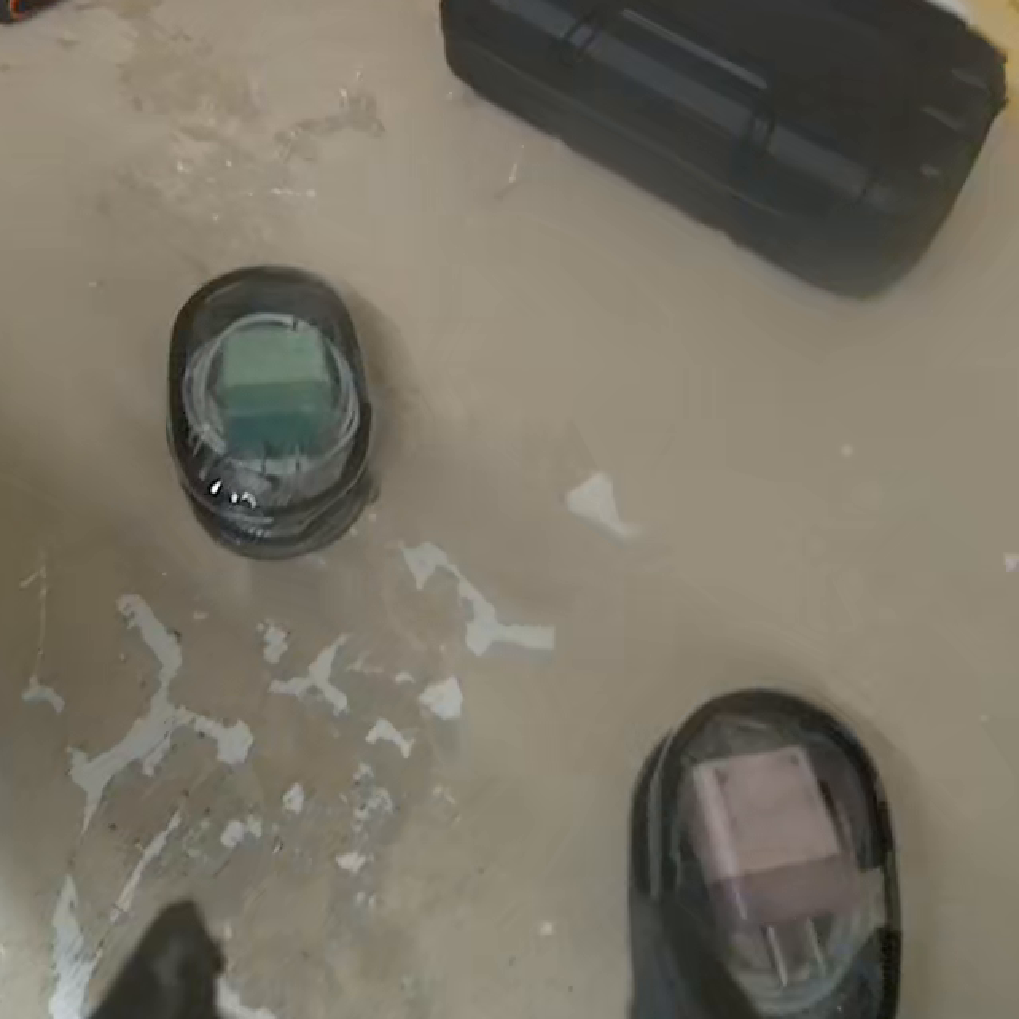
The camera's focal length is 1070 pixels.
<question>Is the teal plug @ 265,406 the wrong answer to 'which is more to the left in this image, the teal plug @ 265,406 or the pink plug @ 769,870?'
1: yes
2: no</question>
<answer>2</answer>
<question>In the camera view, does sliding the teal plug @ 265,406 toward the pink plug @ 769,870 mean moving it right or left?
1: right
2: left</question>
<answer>1</answer>
